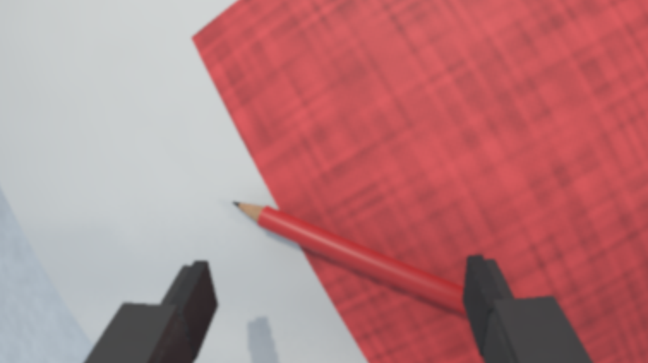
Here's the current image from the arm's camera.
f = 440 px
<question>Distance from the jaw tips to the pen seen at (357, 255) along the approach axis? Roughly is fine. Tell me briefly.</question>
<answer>2 centimeters forward.</answer>
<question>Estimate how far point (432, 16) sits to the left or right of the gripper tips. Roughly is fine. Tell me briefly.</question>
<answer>4 centimeters to the right or so.</answer>
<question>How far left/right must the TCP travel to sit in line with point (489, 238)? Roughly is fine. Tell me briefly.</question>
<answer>6 centimeters to the right, more or less.</answer>
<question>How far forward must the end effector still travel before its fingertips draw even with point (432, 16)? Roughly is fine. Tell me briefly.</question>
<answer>Around 6 centimeters to go.</answer>
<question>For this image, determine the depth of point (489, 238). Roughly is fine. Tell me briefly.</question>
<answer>I'd estimate 18 centimeters.</answer>
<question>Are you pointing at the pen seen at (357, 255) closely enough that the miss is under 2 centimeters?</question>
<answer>Yes.</answer>
